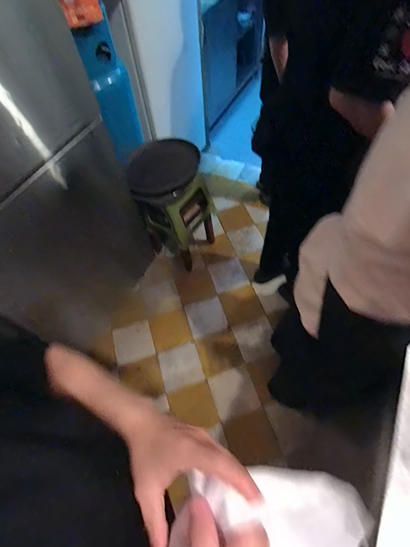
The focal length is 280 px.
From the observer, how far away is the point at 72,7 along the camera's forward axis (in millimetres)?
801

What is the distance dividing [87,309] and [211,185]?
3.662 ft

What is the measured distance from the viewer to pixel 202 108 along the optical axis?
179.9 centimetres

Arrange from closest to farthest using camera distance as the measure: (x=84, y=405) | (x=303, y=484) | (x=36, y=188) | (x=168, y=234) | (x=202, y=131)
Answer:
(x=303, y=484) → (x=84, y=405) → (x=36, y=188) → (x=168, y=234) → (x=202, y=131)

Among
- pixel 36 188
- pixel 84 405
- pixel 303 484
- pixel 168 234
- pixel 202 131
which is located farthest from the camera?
pixel 202 131

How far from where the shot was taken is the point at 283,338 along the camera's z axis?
129.5 centimetres

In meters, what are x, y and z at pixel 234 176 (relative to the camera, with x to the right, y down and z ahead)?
(0.209, -0.683, 2.007)

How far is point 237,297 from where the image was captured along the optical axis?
4.960ft

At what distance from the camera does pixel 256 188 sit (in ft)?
6.232

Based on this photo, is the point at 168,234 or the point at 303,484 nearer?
the point at 303,484

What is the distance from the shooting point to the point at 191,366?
135.7 centimetres

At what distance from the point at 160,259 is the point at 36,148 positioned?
78.4cm

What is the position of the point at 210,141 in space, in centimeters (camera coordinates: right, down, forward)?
(4.6, -103.6, 222.7)

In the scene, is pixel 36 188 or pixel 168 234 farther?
pixel 168 234

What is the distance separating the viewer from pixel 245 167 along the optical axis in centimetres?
197.7

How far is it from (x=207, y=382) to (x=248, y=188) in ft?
4.134

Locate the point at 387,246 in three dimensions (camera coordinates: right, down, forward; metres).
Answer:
(0.227, -0.033, 0.354)

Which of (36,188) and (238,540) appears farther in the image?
(36,188)

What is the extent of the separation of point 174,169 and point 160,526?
1221 millimetres

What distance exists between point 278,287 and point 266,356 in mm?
362

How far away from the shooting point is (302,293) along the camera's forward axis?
0.590 m

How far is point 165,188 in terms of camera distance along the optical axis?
43.87 inches

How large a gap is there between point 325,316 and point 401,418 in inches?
28.80
